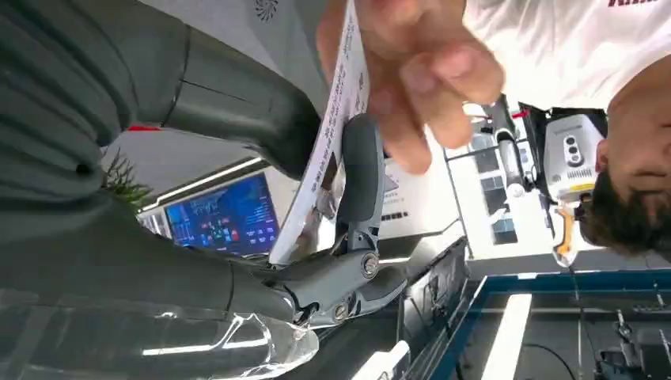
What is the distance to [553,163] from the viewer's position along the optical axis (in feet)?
5.216

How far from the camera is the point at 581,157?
4.989 feet

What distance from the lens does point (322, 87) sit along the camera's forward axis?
39.66 inches

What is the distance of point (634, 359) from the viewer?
5.146ft

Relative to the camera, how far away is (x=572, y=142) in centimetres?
153.7

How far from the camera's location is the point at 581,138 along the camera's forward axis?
4.986 ft

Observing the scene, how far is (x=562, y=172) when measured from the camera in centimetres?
156.8

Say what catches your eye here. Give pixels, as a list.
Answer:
- card (320, 158)
